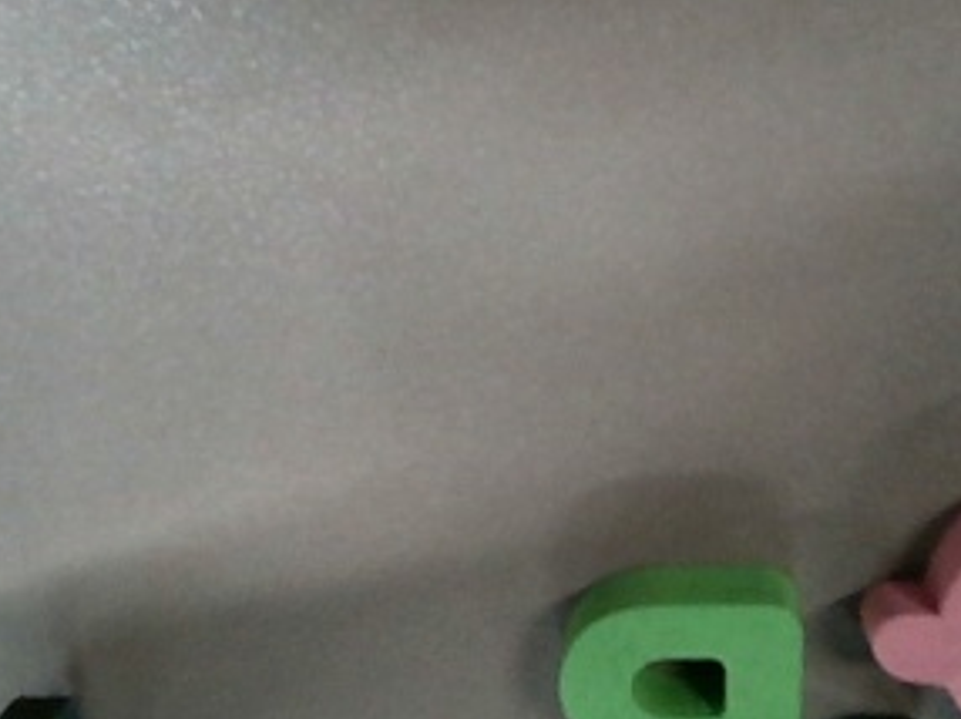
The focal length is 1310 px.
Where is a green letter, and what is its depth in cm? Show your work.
Position in the image: (683, 670)
Endpoints: (569, 715), (801, 715)
Apparent size = 801 - 569 = 232 px
Real size ≈ 2.4 cm
Depth = focal length · real size / apparent size = 1310 · 2.4 / 232 = 13.6 cm
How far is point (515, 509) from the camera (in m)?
0.137
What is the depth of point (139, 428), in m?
0.136
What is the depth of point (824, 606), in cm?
13.8
